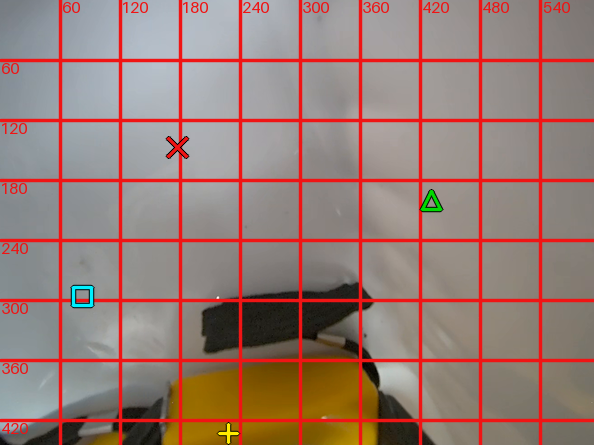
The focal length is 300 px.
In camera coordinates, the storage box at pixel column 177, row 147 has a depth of 6.8cm.
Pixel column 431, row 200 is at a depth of 8.5cm.
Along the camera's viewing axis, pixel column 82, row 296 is 7.7cm out.
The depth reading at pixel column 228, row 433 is 7.3cm.
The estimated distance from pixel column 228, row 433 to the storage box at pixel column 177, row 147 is 6.7cm.
